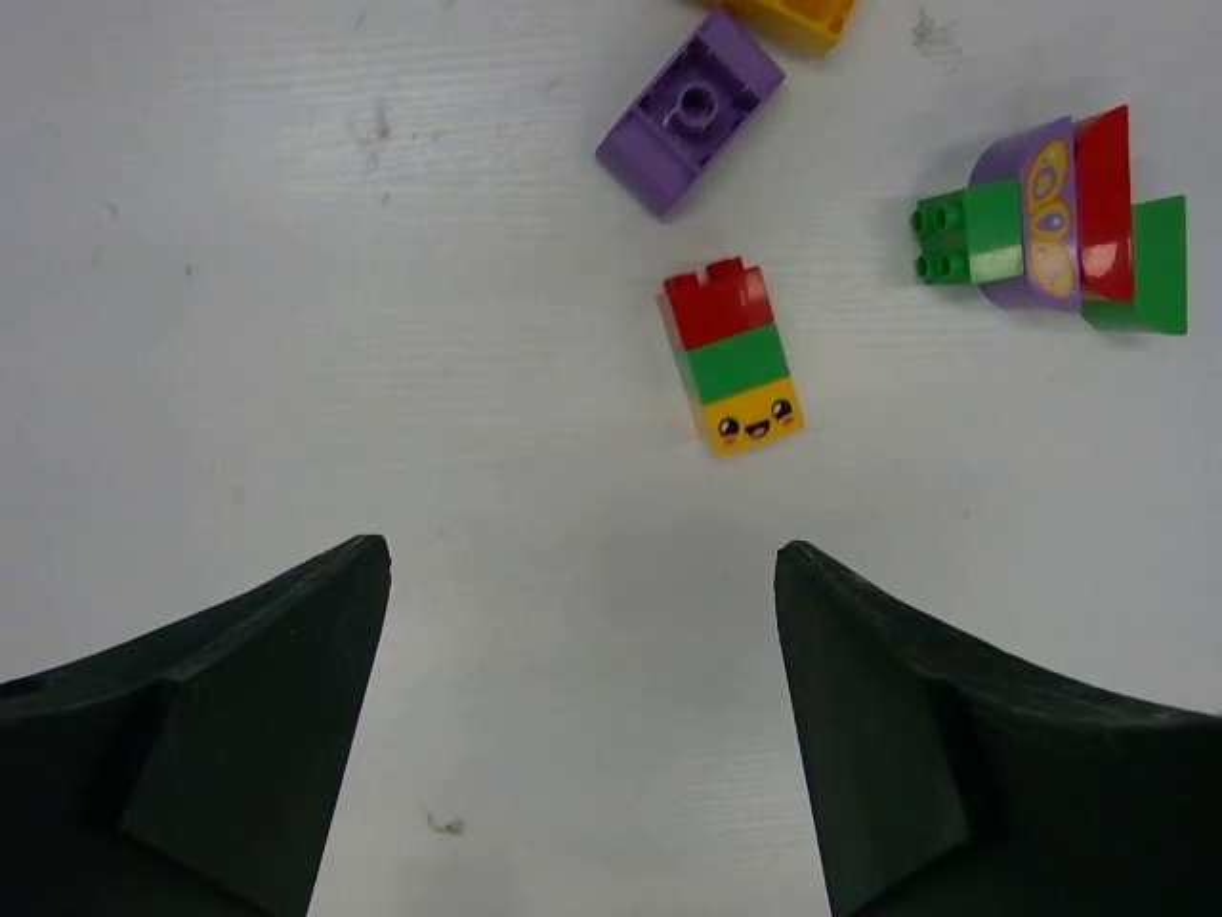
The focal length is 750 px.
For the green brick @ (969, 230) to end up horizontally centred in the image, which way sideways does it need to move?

Left

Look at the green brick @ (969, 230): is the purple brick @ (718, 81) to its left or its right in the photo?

Left

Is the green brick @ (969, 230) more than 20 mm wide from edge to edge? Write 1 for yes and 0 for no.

1

